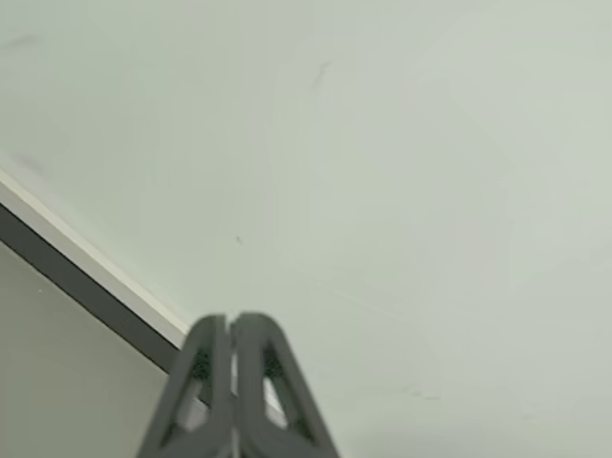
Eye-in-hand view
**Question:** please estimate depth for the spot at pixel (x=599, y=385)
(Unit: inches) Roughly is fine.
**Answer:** 32 in

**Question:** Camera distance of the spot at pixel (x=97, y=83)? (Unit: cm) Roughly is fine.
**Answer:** 64 cm

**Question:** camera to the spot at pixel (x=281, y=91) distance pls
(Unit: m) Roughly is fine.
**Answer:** 0.64 m

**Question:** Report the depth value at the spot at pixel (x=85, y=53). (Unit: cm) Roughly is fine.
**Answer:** 62 cm

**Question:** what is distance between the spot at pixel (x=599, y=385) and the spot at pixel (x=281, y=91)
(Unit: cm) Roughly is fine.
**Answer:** 48 cm

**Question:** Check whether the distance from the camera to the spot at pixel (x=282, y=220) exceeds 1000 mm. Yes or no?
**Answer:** No

